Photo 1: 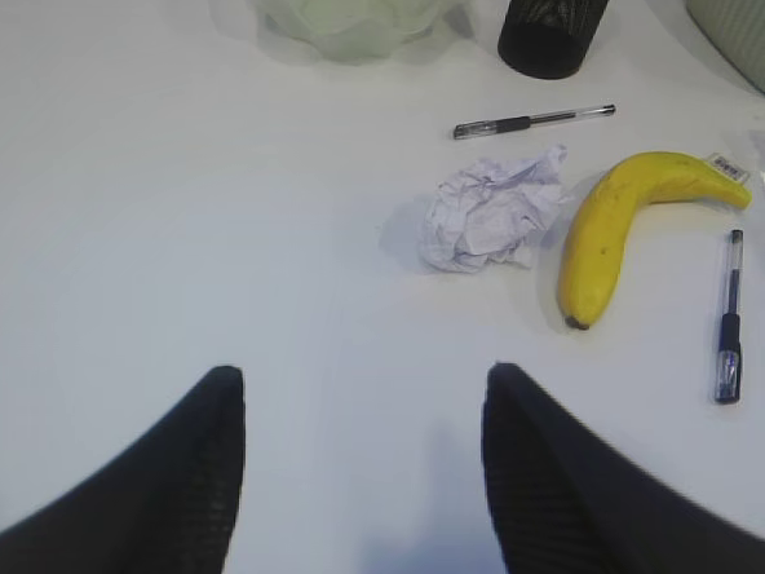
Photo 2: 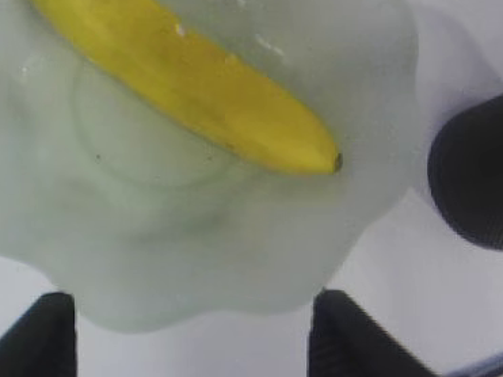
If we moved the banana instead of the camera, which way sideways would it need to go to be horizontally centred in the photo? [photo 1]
left
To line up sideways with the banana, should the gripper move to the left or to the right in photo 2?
left
